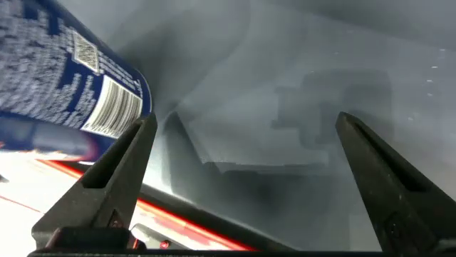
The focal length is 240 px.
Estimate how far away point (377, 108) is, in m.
0.141
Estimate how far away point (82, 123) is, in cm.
10.1
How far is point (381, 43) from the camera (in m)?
0.150
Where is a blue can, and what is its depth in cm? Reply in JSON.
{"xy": [75, 93], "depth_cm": 9.2}
